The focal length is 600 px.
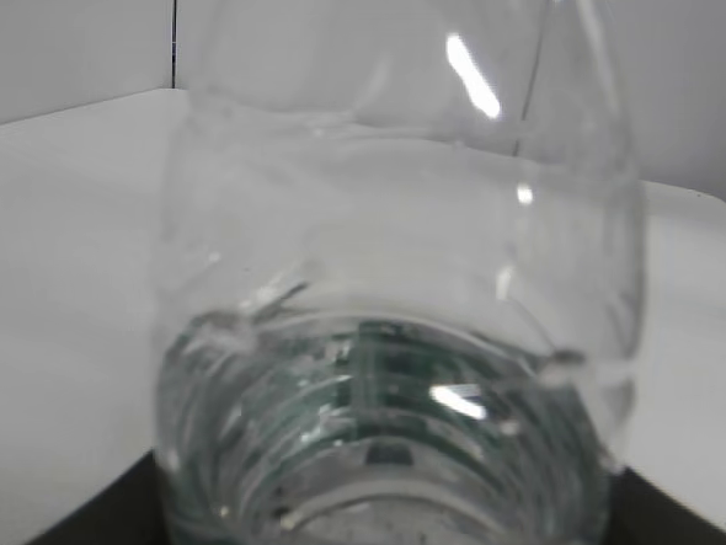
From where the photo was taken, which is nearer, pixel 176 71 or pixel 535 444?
pixel 535 444

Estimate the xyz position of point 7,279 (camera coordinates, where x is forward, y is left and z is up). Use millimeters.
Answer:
(275, 160, -3)

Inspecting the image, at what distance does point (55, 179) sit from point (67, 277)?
0.140 m

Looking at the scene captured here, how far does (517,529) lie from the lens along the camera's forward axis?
4.39 inches

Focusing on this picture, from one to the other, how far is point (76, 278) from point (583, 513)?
262mm

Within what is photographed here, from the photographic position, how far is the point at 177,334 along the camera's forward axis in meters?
0.260

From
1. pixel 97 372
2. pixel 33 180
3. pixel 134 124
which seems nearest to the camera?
pixel 97 372

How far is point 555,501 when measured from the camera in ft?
0.308

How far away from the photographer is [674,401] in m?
0.263

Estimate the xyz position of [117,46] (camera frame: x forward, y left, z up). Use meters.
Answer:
(0.613, 0.249, 0.230)

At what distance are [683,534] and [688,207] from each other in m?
0.544

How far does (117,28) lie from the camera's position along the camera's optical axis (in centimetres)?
60.6

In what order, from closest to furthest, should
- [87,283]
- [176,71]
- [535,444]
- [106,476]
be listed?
[535,444] → [106,476] → [87,283] → [176,71]

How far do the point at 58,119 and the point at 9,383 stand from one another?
374 mm

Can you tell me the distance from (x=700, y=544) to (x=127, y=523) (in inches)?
2.69

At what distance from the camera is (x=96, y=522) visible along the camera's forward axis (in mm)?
77

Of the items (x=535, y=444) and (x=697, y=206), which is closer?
(x=535, y=444)

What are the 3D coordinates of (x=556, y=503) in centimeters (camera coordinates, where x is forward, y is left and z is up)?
(9.3, -2.9, -3.5)

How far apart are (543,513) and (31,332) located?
0.215m

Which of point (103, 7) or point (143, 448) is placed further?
point (103, 7)

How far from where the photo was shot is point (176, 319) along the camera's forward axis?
0.272 metres

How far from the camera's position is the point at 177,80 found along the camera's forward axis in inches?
29.02

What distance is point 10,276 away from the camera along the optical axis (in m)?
0.278
